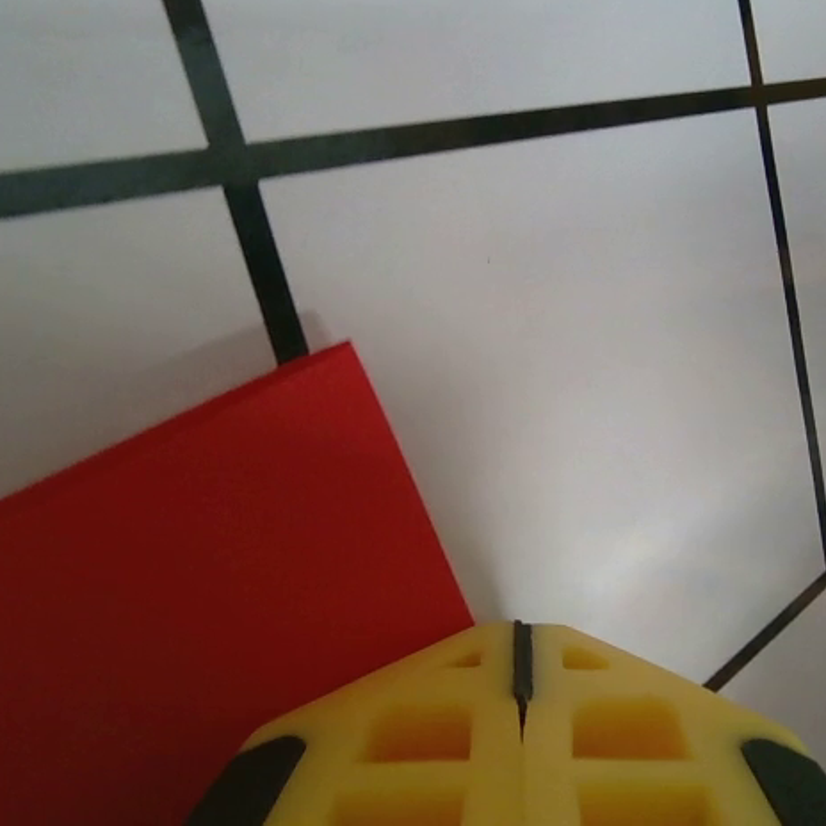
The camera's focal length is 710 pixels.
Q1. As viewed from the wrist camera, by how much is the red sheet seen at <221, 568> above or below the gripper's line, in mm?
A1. up: 26

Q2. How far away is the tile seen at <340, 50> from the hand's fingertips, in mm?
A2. 79

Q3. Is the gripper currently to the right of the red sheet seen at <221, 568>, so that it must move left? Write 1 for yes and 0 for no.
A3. 1

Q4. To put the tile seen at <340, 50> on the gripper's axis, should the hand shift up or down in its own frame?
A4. up

